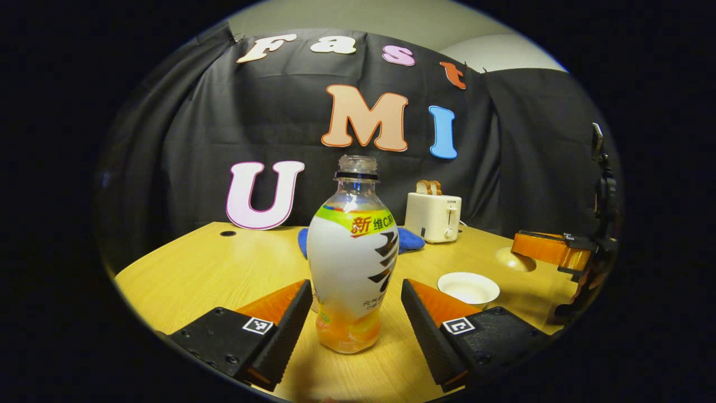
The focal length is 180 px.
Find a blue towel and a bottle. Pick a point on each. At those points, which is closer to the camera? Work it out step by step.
Blue towel: pixel (411, 242), depth ≈ 43.2 cm
Bottle: pixel (351, 242), depth ≈ 9.7 cm
Compare the depths: 9.7 < 43.2
Closer: bottle
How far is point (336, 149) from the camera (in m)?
0.651
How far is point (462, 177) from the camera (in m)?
0.775
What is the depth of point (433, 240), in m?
0.466
